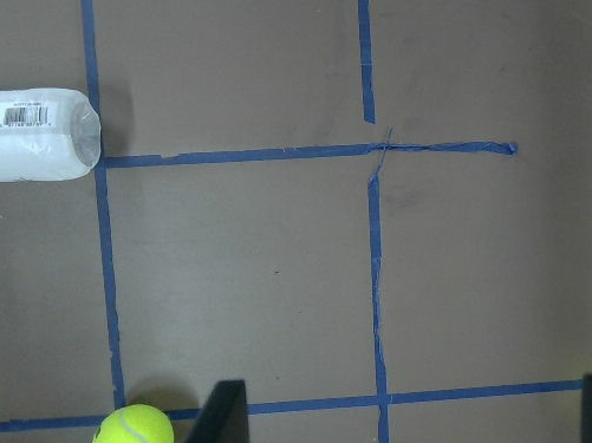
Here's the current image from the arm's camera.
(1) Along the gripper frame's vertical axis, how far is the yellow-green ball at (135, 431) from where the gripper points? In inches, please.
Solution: down by 6.8
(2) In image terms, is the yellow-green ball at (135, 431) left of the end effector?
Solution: Yes
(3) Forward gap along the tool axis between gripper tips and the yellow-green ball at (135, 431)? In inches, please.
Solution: 11.0
